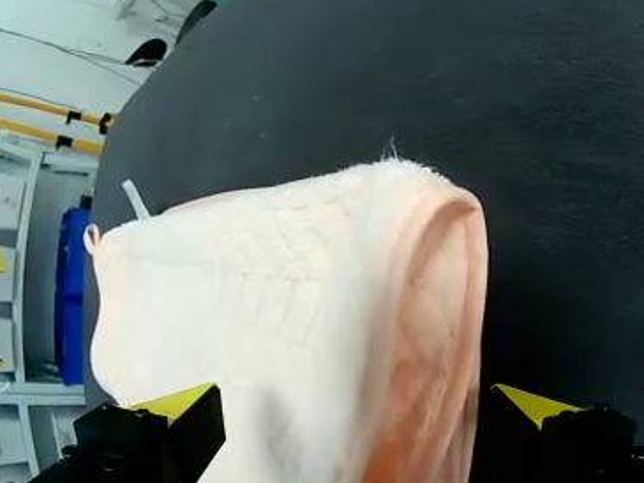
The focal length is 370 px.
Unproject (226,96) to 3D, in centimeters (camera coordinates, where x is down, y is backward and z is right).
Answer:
(-11.7, -27.7, -7.8)

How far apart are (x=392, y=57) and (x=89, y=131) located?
7.079 ft

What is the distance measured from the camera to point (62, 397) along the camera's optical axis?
1.479 metres

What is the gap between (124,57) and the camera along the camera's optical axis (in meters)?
1.837

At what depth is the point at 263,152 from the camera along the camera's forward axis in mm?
223

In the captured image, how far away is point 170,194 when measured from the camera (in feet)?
1.061

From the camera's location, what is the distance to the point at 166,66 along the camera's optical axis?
435mm

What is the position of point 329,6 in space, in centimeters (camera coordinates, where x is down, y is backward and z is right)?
(-15.3, -20.7, 0.1)

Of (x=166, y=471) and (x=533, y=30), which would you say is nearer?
(x=166, y=471)

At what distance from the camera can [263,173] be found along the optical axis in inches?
8.66

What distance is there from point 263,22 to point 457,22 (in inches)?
7.26

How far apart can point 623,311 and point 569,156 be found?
0.175 feet

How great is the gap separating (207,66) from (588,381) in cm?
37.6

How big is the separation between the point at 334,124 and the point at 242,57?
0.149 metres

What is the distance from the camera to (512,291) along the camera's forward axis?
11.0 centimetres

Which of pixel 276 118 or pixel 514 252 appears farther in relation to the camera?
pixel 276 118

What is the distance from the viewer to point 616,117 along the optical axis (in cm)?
8.9

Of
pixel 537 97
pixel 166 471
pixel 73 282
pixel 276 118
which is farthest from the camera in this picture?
pixel 73 282

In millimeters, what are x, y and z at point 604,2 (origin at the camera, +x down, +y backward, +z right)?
(-96, -90, 105)

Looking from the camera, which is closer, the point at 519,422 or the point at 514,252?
the point at 519,422

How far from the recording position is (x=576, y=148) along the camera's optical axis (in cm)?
9.9

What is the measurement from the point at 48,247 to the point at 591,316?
8.009 feet

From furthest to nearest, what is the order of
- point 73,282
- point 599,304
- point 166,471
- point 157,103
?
point 73,282 → point 157,103 → point 599,304 → point 166,471
